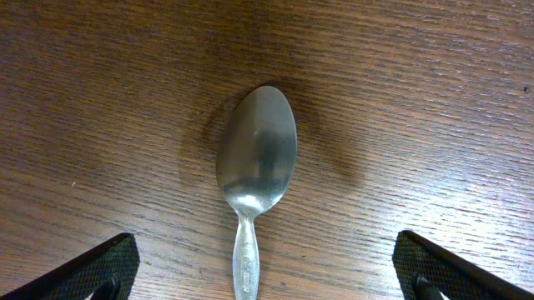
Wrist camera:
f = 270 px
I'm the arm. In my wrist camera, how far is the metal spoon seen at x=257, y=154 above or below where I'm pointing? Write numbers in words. up three centimetres
